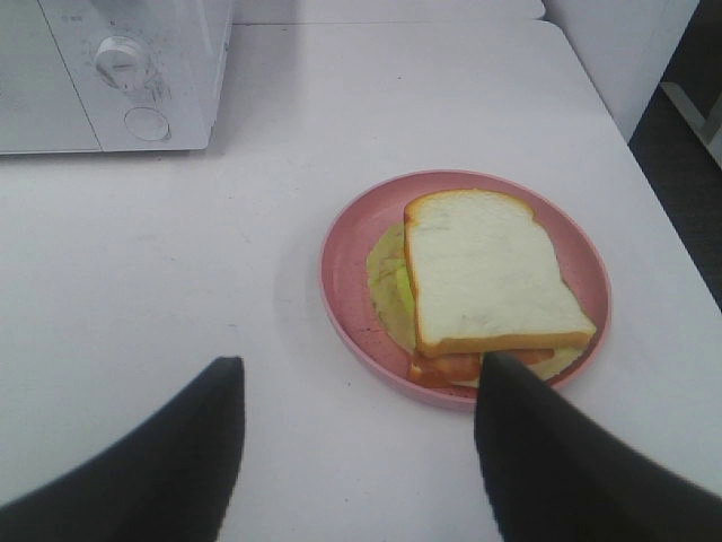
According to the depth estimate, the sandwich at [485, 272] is 377 millimeters from the camera.
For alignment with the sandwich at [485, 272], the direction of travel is right.
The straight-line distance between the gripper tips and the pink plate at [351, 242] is 326 millimeters.
